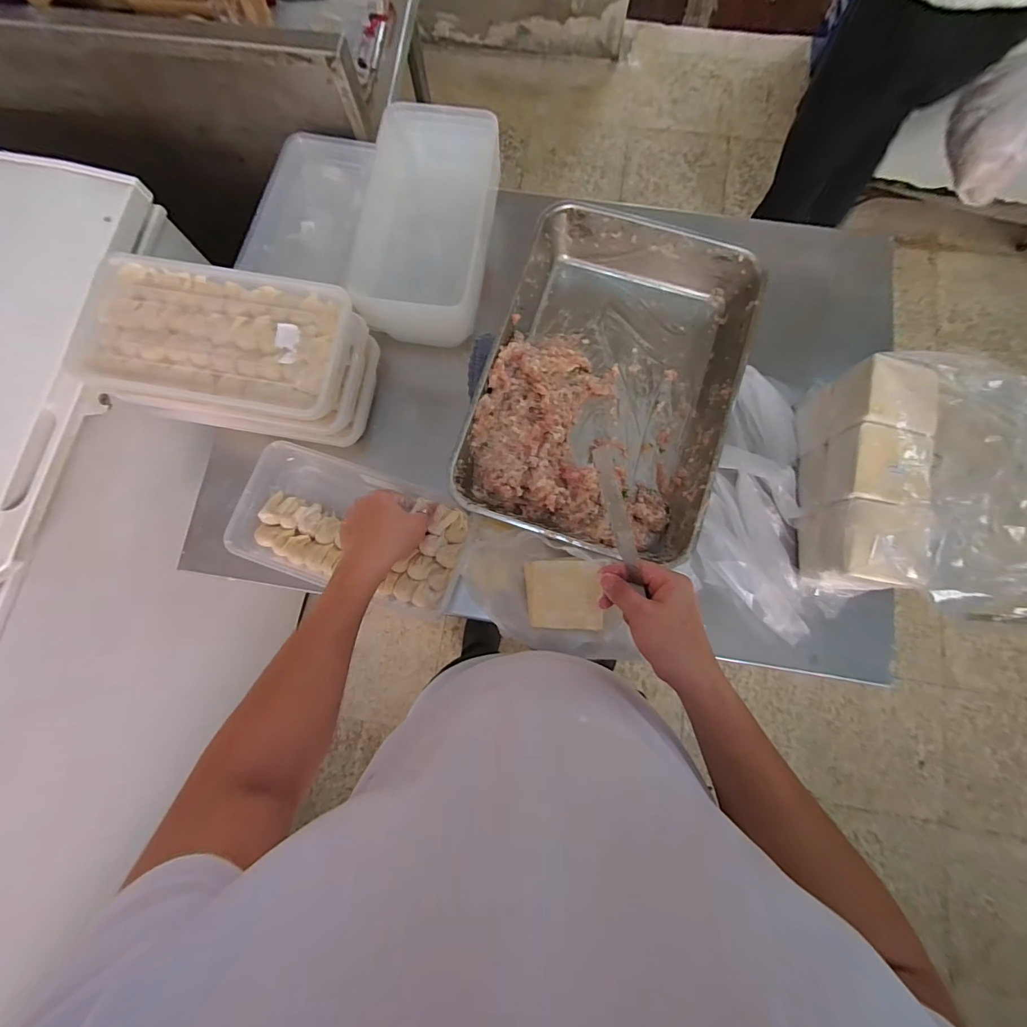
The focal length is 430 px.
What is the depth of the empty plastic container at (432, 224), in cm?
63.6
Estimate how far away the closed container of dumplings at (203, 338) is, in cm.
55.7
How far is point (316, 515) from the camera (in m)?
0.60
